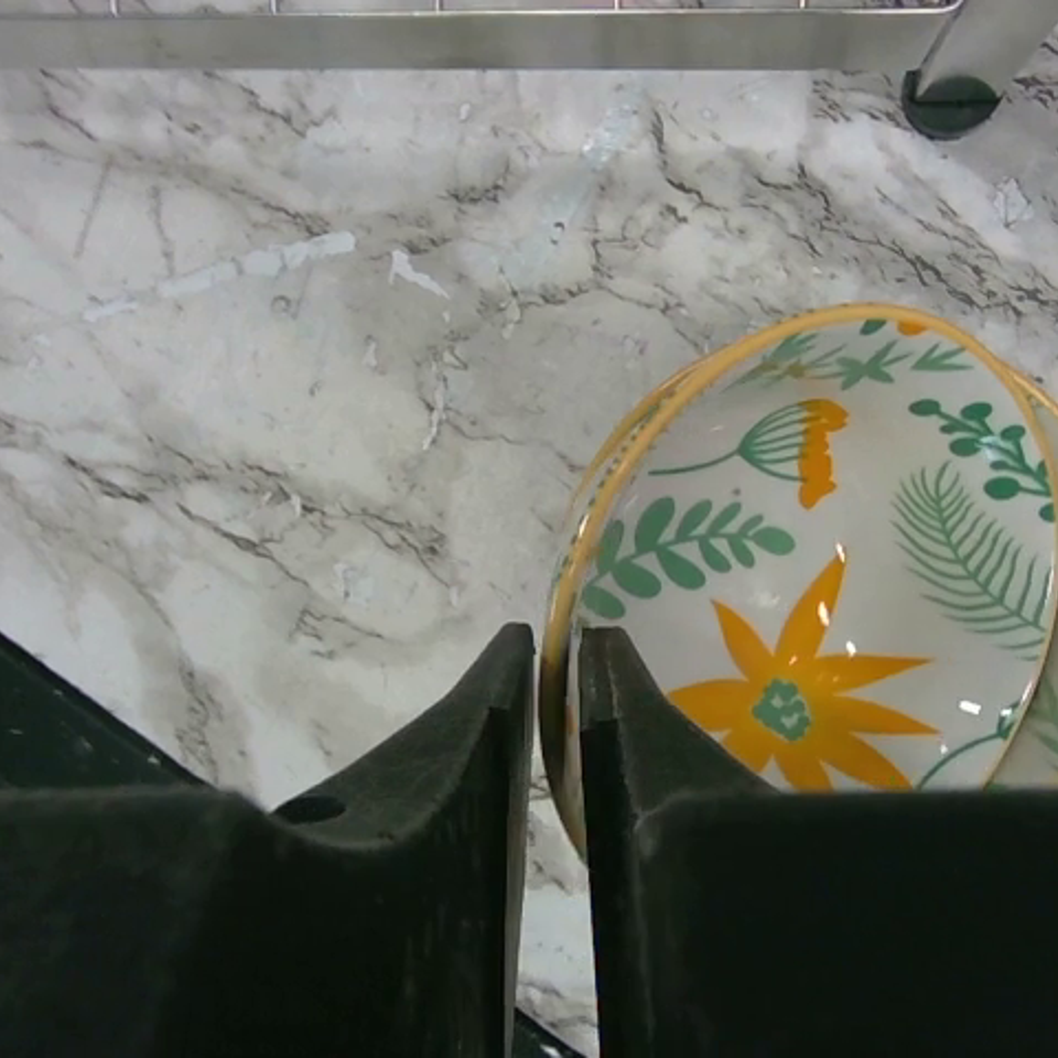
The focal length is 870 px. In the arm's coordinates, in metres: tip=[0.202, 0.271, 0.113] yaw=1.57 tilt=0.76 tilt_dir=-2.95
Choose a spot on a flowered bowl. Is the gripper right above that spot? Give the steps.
Flowered bowl: at (818, 538)
Spot straight below the gripper: (559, 639)
Offset right in the image ≈ 0.047 m
Offset up in the image ≈ 0.012 m
Image right, in the arm's axes = (cos(yaw), sin(yaw)) = (cos(1.57), sin(1.57)) = (0.001, 1.000)
Image up, in the arm's axes = (-sin(yaw), cos(yaw)) = (-1.000, 0.001)
Move = offset right × image right + offset up × image up = 0.047 × (0.001, 1.000) + 0.012 × (-1.000, 0.001) = (-0.012, 0.047) m
Goal = tip + move = (0.202, 0.271) + (-0.012, 0.047) = (0.190, 0.318) m
Distance to move = √((-0.012)² + 0.047²) = 0.049 m
Lined up (within 0.02 m)? 0.049 ≥ 0.02, so no
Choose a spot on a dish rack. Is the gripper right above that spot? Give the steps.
Dish rack: at (959, 49)
Spot straight below the gripper: (559, 639)
Offset right in the image ≈ 0.074 m
Offset up in the image ≈ 0.115 m
Image right, in the arm's axes = (cos(yaw), sin(yaw)) = (cos(1.57), sin(1.57)) = (0.001, 1.000)
Image up, in the arm's axes = (-sin(yaw), cos(yaw)) = (-1.000, 0.001)
Move = offset right × image right + offset up × image up = 0.074 × (0.001, 1.000) + 0.115 × (-1.000, 0.001) = (-0.115, 0.074) m
Goal = tip + move = (0.202, 0.271) + (-0.115, 0.074) = (0.087, 0.345) m
Distance to move = √((-0.115)² + 0.074²) = 0.137 m
Lined up (within 0.02 m)? 0.137 ≥ 0.02, so no
